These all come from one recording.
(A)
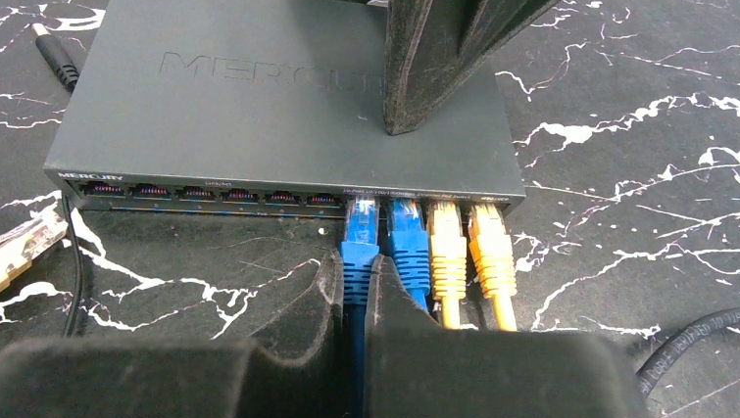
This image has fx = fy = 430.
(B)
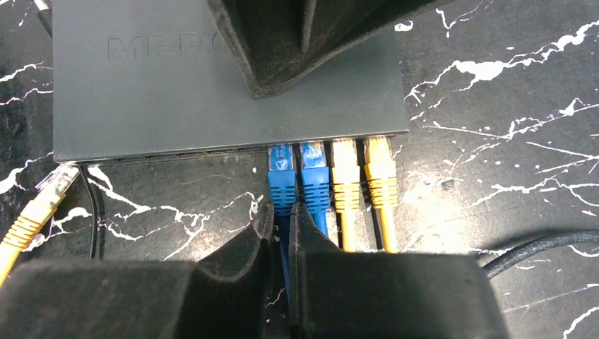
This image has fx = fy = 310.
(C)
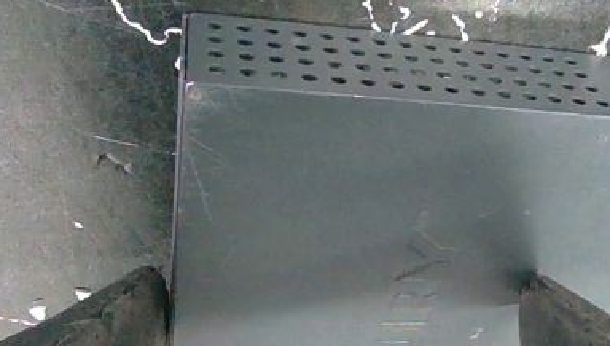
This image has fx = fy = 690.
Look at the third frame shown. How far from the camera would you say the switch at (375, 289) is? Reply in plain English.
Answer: Approximately 0.138 m.
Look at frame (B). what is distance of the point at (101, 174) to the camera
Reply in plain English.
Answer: Approximately 0.156 m.
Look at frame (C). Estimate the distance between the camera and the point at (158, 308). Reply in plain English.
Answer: 0.144 m from the camera.
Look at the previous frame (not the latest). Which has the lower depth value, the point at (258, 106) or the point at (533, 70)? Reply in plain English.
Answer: The nearer one is the point at (258, 106).
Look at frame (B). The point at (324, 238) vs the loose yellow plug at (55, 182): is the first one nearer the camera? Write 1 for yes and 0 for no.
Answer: 1
